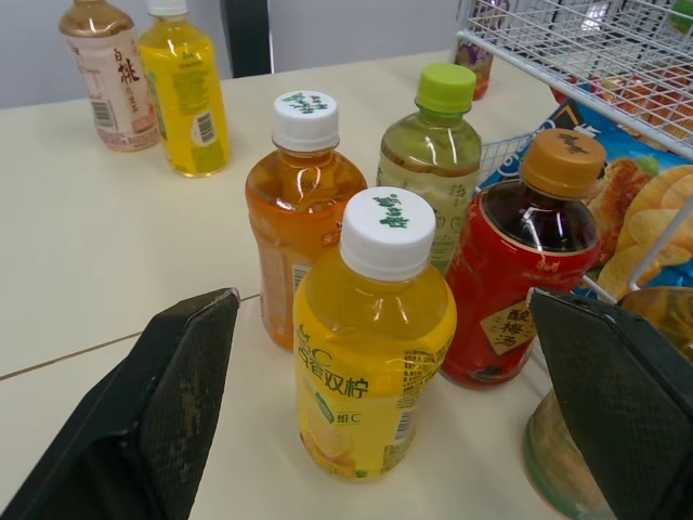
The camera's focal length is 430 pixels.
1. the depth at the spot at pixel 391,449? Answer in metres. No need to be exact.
About 0.20 metres.
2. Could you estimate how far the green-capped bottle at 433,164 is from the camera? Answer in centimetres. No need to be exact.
Close to 23 centimetres.
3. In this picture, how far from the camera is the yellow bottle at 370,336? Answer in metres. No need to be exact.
The camera is 0.15 metres from the yellow bottle at 370,336.
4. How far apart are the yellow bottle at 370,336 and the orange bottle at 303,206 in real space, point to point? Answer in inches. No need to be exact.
roughly 3 inches
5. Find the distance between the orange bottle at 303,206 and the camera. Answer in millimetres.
I'd say 202 millimetres.
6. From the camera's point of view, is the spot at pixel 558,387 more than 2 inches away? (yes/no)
Yes.
